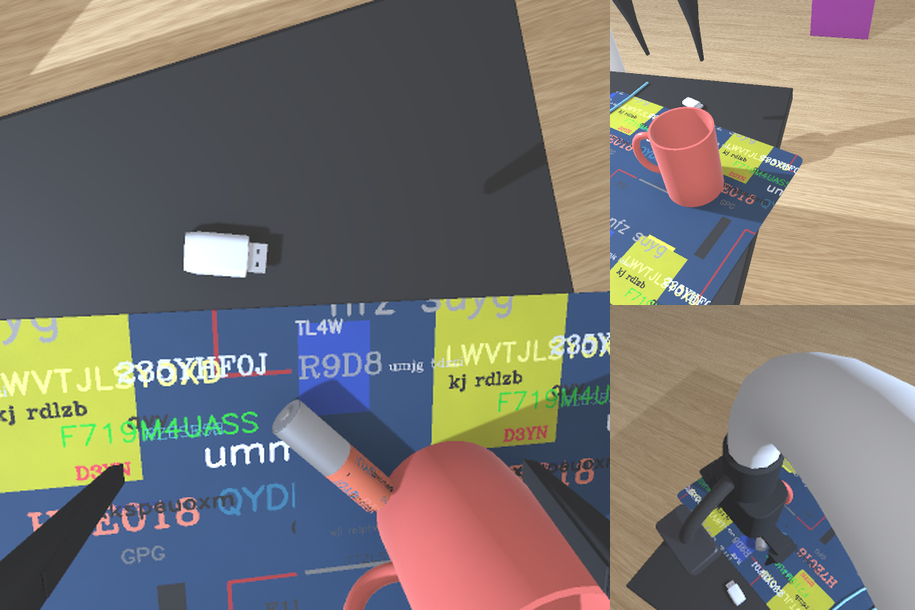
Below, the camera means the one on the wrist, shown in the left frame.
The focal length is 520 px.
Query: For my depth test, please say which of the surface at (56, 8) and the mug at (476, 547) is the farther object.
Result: the surface at (56, 8)
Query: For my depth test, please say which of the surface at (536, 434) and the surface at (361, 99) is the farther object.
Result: the surface at (536, 434)
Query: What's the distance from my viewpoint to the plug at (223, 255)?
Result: approx. 0.244 m
